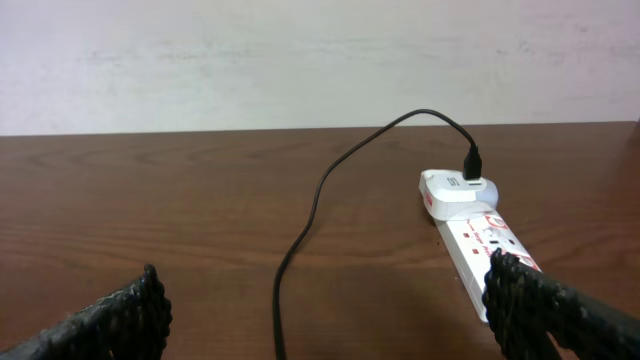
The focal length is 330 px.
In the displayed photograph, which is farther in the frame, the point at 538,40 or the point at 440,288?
the point at 538,40

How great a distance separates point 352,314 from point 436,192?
147 mm

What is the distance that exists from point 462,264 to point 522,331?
24.3cm

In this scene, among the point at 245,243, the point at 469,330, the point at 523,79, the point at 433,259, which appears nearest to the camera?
the point at 469,330

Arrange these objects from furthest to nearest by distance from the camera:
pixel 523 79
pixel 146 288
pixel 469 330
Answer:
1. pixel 523 79
2. pixel 469 330
3. pixel 146 288

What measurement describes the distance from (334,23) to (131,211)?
0.413 m

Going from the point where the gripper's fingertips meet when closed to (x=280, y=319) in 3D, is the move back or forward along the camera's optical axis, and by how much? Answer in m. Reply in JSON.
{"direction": "forward", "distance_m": 0.178}

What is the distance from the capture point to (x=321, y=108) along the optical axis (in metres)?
0.601

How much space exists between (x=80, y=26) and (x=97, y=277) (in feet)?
1.469

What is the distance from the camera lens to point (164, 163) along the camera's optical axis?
20.53 inches

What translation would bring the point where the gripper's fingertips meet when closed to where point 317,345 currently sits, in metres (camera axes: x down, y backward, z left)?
(0.096, -0.158, -0.001)

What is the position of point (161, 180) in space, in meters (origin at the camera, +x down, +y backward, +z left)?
(0.003, -0.478, 0.230)

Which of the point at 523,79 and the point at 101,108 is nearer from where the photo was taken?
the point at 523,79

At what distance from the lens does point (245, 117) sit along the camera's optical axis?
0.613 m

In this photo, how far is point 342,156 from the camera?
493 millimetres

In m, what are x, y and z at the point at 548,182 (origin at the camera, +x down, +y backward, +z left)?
(0.006, -0.434, -0.313)

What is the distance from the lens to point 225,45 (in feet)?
1.793

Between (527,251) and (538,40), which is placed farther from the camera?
(538,40)

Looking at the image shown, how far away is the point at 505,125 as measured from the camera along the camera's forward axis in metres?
0.600

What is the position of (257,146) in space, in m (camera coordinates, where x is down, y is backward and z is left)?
(-0.055, -0.564, 0.103)

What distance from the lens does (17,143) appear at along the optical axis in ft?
2.018

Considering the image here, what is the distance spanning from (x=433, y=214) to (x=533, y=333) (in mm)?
279

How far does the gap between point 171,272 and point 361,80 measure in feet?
1.406

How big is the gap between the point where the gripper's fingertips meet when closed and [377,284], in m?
0.223

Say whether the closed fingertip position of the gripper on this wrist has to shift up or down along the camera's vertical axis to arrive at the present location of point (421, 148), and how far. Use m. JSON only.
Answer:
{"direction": "up", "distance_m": 0.084}

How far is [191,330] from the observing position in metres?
0.267

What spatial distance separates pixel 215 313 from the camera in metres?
0.281
